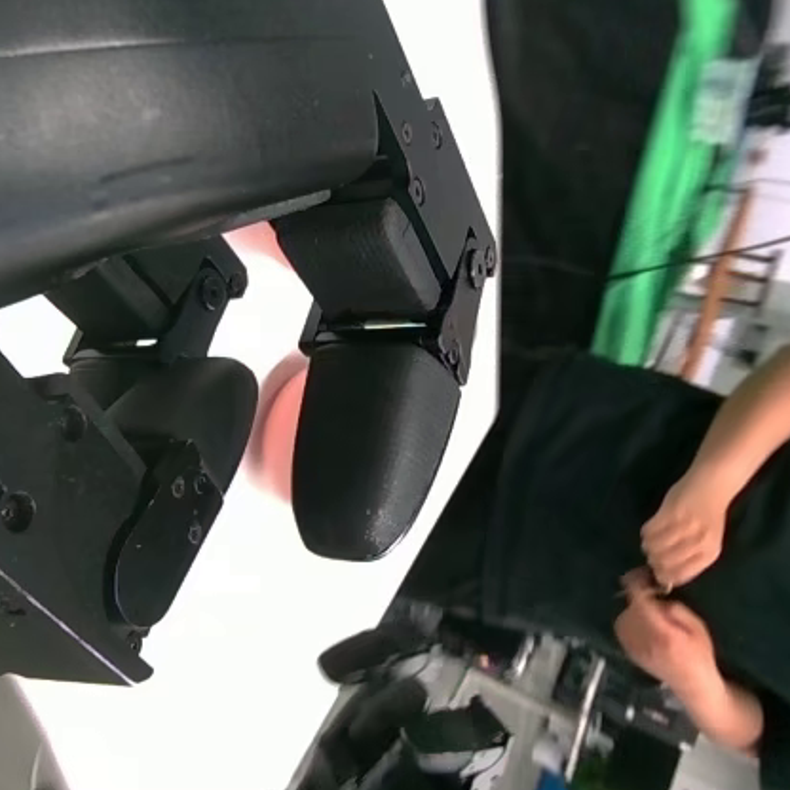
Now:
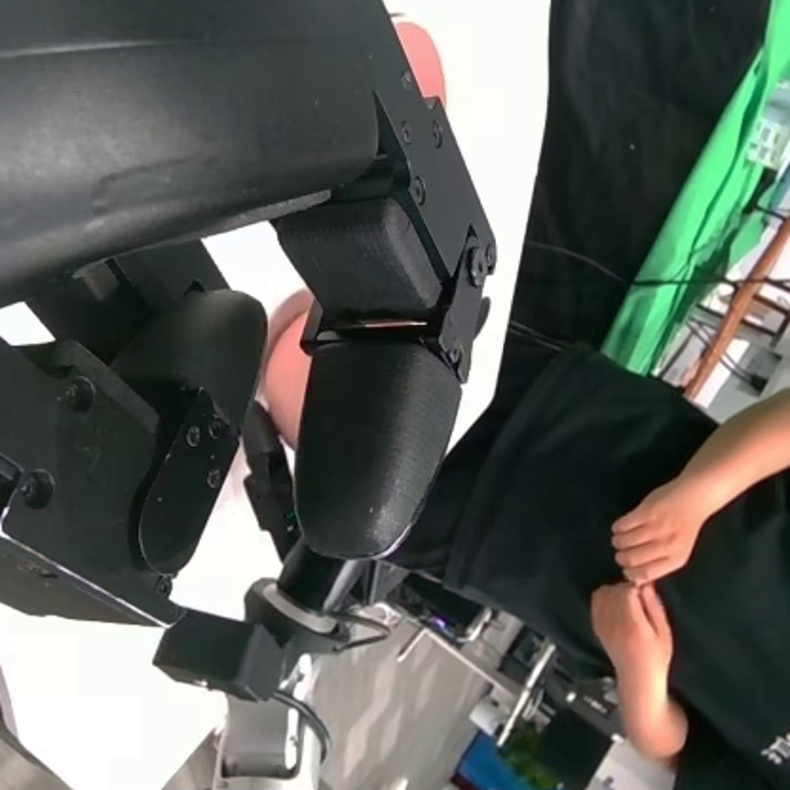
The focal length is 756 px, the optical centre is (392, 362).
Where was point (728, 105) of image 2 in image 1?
[663, 90]
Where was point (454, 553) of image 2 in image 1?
[487, 584]
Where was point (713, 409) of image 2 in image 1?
[713, 386]
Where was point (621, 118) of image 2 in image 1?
[565, 121]
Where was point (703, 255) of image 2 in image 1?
[671, 240]
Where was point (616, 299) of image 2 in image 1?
[595, 297]
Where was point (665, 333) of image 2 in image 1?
[650, 323]
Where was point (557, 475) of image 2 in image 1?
[572, 483]
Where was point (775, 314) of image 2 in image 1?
[753, 285]
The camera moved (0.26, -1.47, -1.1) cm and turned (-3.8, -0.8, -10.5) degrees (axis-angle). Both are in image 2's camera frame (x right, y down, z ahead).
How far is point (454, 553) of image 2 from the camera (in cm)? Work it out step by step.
Match in image 1: (487, 584)
Lens distortion: small
Without the rotation = (487, 584) rotated by (3.8, 0.8, 10.5) degrees = (459, 545)
Disparity in y = 545 − 553 = -8 px, too small to triangulate
Depth by eye ≈ 101.4 cm
